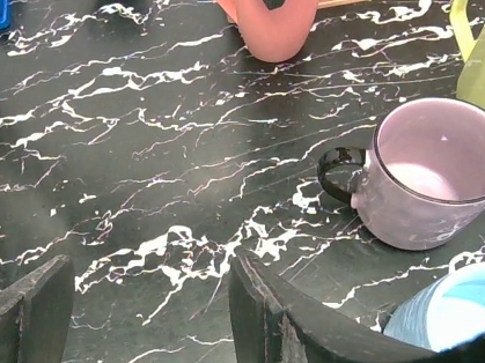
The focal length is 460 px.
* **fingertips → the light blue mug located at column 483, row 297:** 25.5 cm
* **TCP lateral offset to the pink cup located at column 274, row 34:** right 10.7 cm
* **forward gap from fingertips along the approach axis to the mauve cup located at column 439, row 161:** 16.8 cm
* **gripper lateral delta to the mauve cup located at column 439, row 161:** right 21.5 cm
